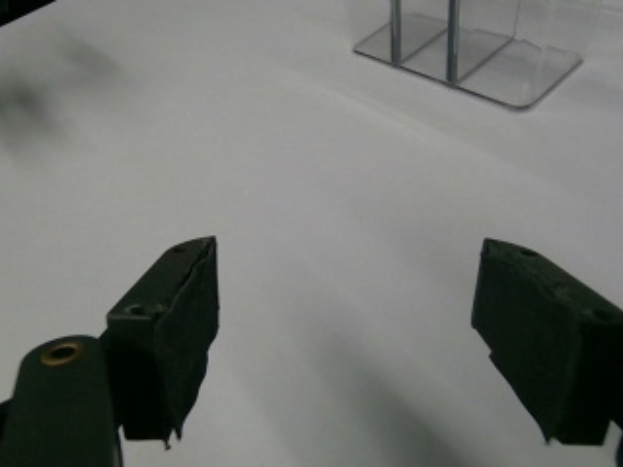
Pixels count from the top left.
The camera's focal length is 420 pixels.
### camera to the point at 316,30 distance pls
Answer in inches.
12.4 in

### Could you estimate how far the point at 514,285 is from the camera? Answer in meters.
0.083 m

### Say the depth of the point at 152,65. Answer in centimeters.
34.7 cm

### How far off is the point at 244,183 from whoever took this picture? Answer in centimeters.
22.7 cm

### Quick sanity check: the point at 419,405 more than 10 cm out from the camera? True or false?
True

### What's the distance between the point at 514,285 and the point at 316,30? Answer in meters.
0.286 m

